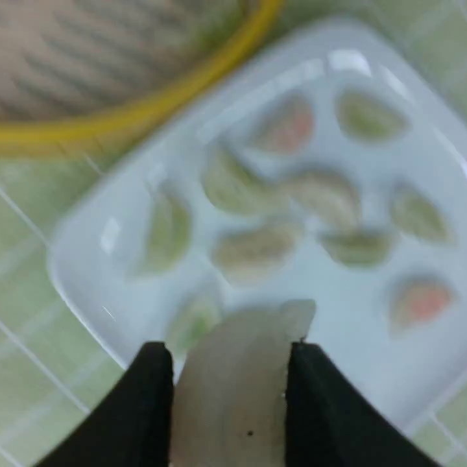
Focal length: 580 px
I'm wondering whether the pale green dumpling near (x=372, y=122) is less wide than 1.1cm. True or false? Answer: False
